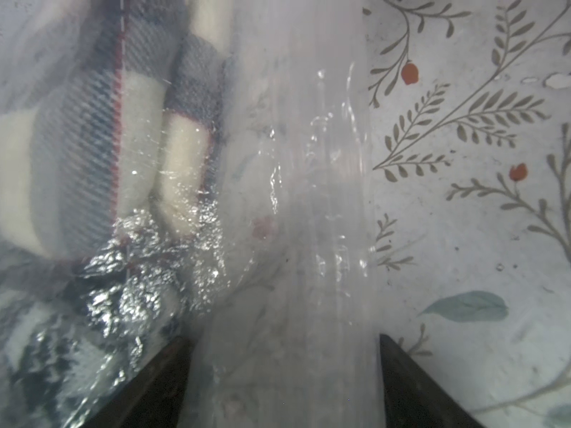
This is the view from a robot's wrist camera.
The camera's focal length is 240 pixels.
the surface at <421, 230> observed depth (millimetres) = 98
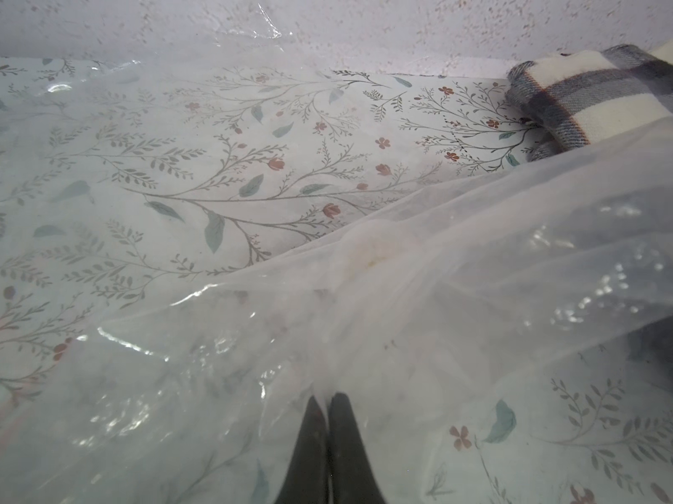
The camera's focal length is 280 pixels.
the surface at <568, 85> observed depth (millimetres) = 272
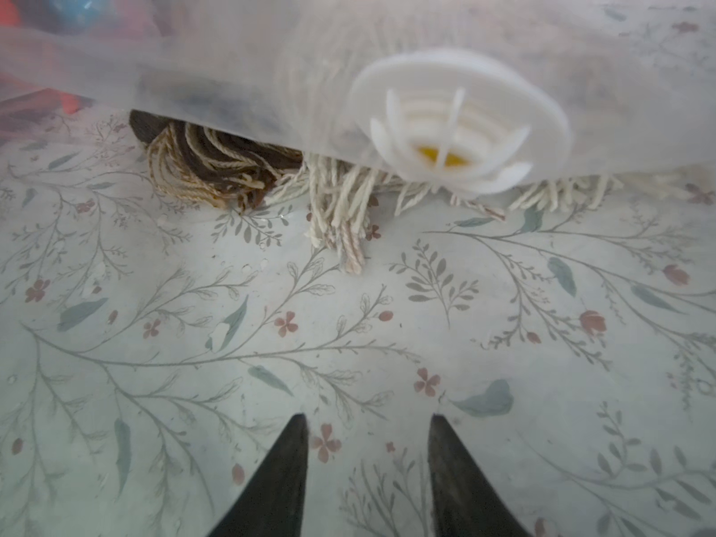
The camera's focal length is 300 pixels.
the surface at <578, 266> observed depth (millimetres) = 163
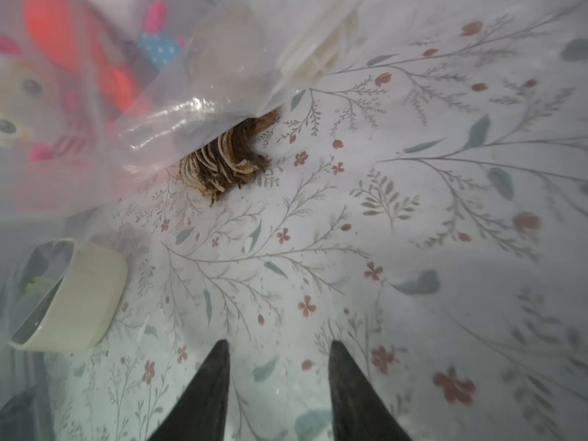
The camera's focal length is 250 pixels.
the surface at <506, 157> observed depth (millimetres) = 168
